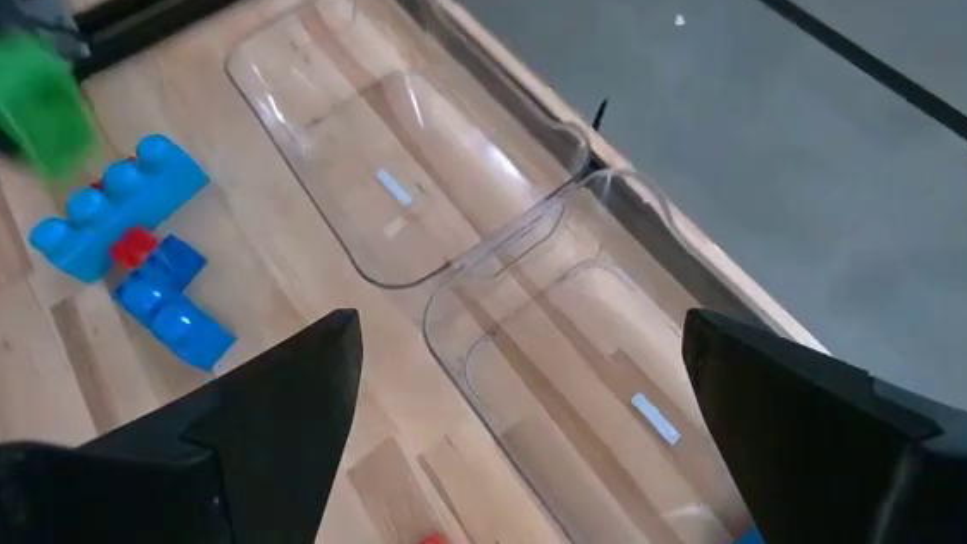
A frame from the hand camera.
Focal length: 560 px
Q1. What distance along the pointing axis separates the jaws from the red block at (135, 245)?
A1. Approx. 30.3 cm.

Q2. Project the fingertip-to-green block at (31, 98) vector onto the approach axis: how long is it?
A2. Approx. 13.6 cm.

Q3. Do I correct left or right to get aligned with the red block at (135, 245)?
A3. Left.

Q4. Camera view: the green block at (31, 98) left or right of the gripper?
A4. Left.

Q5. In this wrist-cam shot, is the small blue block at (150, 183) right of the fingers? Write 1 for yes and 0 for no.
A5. 0

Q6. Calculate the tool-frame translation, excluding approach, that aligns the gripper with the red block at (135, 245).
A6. Left 27.5 cm, then down 10.2 cm.

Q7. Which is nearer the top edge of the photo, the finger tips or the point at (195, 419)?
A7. The finger tips.

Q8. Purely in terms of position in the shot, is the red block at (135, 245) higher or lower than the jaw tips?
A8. Higher.

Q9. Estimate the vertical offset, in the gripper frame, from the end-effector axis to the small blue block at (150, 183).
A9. Down 6.4 cm.

